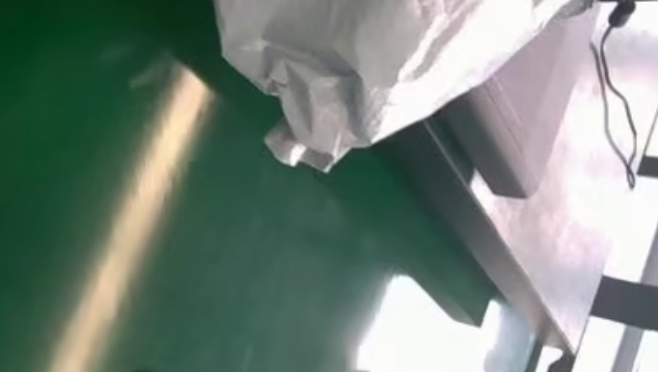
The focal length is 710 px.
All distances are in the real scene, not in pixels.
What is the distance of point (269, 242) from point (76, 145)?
14.2cm

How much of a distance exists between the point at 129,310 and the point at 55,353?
42 mm

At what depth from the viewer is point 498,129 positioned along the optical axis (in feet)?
1.41

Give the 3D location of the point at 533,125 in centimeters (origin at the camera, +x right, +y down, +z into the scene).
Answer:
(12.6, -3.7, 46.7)

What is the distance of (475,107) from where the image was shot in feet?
1.33

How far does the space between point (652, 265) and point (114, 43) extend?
3.29m

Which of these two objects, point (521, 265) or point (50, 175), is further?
point (521, 265)

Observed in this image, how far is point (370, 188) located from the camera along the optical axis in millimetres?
478

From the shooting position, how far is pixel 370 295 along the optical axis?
0.50 metres

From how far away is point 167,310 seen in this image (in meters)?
0.35

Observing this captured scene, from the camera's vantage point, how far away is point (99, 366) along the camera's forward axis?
31.8 centimetres

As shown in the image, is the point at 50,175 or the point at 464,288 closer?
the point at 50,175

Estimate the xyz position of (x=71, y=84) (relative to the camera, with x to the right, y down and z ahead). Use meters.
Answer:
(-0.107, -0.042, 0.290)

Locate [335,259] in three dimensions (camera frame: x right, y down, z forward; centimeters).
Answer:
(0.3, 4.8, 46.1)

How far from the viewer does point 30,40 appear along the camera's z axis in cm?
27.3

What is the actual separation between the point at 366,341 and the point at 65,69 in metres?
0.30

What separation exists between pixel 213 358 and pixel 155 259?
7.6 cm

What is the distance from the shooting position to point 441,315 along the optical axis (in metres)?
0.59

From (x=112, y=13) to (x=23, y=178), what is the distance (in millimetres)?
81

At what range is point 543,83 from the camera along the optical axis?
1.536ft
